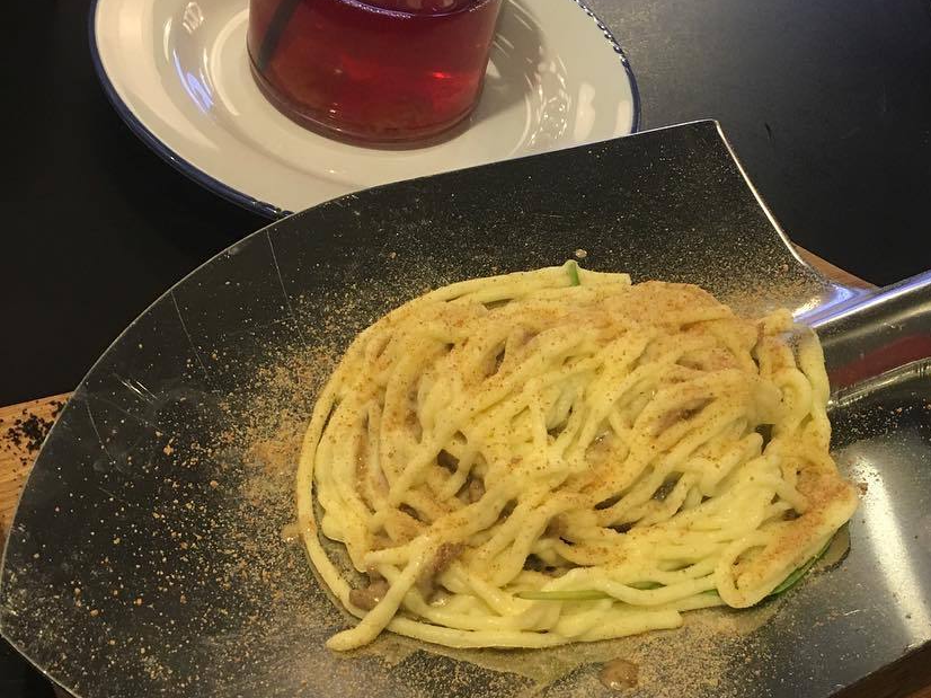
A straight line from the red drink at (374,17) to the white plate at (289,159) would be 58 mm long.
